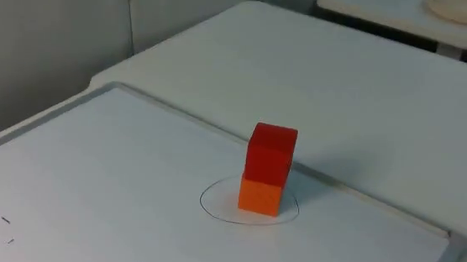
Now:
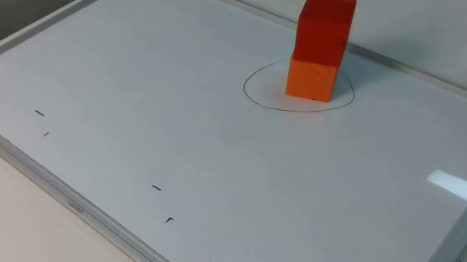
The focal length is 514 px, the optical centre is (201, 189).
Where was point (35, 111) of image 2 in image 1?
[2, 218]
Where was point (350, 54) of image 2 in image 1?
[296, 172]
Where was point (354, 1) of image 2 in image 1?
[296, 131]
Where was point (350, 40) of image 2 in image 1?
[296, 159]
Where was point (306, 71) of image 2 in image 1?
[256, 189]
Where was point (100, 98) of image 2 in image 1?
[65, 207]
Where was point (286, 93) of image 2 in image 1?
[239, 207]
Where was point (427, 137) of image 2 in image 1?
[363, 252]
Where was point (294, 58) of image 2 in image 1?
[245, 177]
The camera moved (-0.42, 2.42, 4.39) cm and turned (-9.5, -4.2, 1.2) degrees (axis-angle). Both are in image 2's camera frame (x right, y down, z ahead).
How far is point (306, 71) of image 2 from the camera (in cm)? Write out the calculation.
Same point in image 1: (256, 189)
Lens distortion: small
Corrected for the turn = (256, 189) rotated by (9.5, 4.2, -1.2) degrees = (295, 101)
Shift in y = 101 - 71 = 30 px
Pixels from centre = 101 - 189 = -88 px
Depth = (focal length * move down - pixels from centre * move ahead) / shift = (514 * 2.42 - (-88) * 4.39) / 30 = (1243.88 - (-386.32)) / 30 = 1630.2 / 30 = 54.3 cm
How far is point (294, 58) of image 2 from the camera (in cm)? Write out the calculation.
Same point in image 1: (245, 177)
Lens distortion: small
Corrected for the turn = (245, 177) rotated by (9.5, 4.2, -1.2) degrees = (283, 89)
Shift in y = 89 - 58 = 31 px
Pixels from centre = 89 - 189 = -100 px
Depth = (focal length * move down - pixels from centre * move ahead) / shift = (514 * 2.42 - (-100) * 4.39) / 31 = (1243.88 - (-439)) / 31 = 1682.88 / 31 = 54.3 cm
